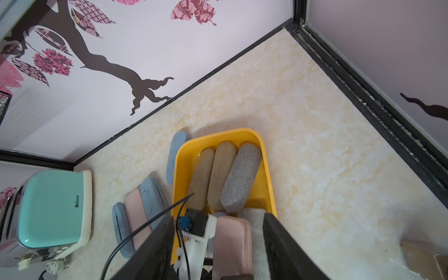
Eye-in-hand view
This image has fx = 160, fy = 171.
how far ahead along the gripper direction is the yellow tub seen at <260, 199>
Approx. 21.9 centimetres.
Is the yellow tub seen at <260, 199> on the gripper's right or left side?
Right.
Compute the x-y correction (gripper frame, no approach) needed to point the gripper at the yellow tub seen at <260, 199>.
Right by 9.9 centimetres, down by 21.6 centimetres.
